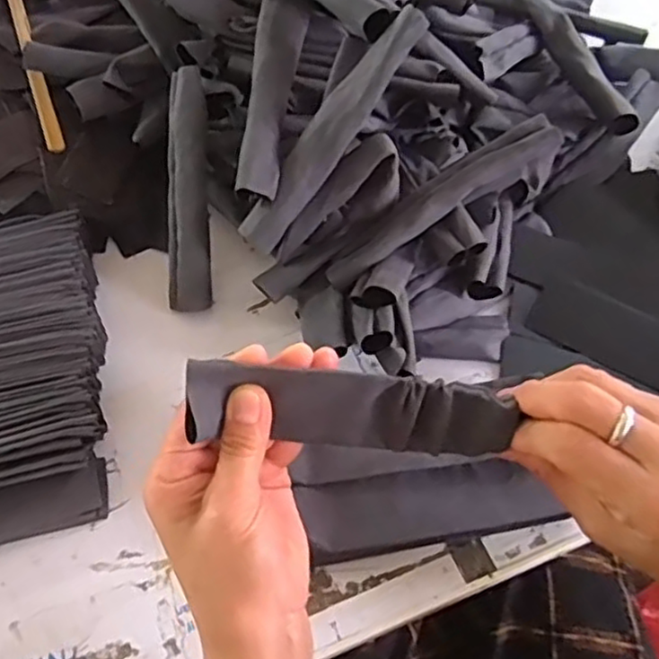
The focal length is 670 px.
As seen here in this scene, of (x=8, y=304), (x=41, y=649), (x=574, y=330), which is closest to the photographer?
(x=41, y=649)

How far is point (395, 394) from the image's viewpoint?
0.331m

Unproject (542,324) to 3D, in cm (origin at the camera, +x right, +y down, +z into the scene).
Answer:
(16.3, -0.6, 53.8)

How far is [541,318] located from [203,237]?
27.0cm

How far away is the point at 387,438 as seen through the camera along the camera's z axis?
34.5 centimetres

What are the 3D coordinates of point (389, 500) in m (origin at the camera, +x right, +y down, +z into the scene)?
(0.036, 0.107, 0.447)

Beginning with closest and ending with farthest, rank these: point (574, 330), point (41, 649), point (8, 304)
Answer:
1. point (41, 649)
2. point (8, 304)
3. point (574, 330)

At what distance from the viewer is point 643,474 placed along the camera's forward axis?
0.981 ft

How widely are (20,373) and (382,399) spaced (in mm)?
269

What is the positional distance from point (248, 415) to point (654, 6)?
1053 millimetres

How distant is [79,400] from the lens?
1.470 feet

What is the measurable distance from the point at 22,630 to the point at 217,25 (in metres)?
0.447

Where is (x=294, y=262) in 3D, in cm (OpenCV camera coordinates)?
(-2.7, -5.1, 50.1)

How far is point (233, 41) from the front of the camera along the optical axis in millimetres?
505

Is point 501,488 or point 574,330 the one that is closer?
point 501,488

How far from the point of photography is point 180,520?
31.8cm

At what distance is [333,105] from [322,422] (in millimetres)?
218

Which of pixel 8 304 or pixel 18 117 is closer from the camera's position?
pixel 8 304

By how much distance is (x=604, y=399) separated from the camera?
1.009ft

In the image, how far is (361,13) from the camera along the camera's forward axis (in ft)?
1.406

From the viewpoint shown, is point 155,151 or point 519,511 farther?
point 155,151

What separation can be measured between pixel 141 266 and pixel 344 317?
7.84 inches

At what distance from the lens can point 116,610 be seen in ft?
1.401
